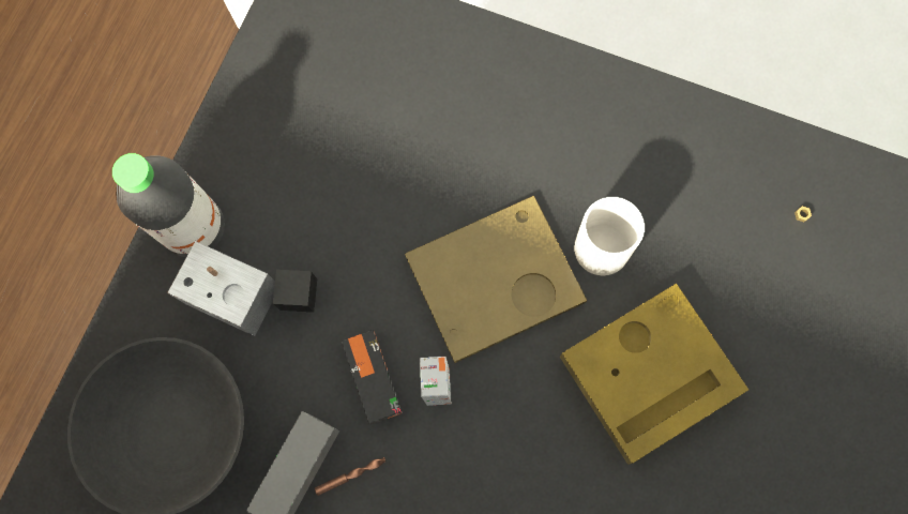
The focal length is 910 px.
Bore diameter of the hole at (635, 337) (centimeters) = 3
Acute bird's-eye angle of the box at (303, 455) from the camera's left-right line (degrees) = 62
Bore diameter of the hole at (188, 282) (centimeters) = 1
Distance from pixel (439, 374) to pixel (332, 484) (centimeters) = 16
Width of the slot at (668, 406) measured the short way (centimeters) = 2
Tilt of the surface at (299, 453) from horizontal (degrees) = 0
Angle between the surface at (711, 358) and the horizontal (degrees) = 0
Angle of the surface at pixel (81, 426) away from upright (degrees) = 24
